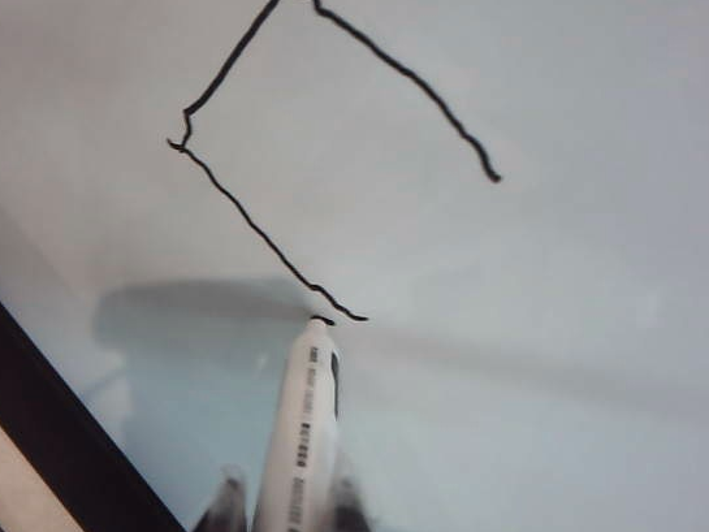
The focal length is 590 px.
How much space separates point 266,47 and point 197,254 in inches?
3.18

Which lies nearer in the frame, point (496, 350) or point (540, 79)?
point (540, 79)

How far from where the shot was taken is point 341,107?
15.6 cm

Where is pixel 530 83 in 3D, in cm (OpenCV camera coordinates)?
(3.8, -3.9, 12.9)

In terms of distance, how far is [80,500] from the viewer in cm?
28.8

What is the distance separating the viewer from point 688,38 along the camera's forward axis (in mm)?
111

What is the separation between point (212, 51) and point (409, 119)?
0.216 ft

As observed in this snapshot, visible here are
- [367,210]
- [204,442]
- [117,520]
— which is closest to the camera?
[367,210]

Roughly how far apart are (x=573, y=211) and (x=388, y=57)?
0.06 meters

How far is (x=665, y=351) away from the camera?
0.442 feet

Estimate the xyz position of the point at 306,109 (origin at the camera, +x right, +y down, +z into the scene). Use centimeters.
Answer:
(-1.3, -4.3, 16.2)

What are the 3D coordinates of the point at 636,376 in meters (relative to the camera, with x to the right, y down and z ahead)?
(0.066, 0.026, 0.140)

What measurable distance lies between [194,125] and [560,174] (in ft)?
0.37

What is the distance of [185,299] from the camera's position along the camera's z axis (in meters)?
0.23

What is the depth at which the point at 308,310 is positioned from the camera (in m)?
0.19

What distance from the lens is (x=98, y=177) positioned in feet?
0.74

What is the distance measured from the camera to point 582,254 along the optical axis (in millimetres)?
136

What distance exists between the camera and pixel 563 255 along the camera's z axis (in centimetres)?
13.9

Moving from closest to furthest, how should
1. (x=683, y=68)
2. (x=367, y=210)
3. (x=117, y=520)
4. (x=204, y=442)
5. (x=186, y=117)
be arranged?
1. (x=683, y=68)
2. (x=367, y=210)
3. (x=186, y=117)
4. (x=204, y=442)
5. (x=117, y=520)

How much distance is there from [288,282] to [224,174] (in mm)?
40

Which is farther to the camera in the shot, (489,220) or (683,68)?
(489,220)

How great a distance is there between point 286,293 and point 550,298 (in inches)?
3.34

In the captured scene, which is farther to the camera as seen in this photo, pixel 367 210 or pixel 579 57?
pixel 367 210
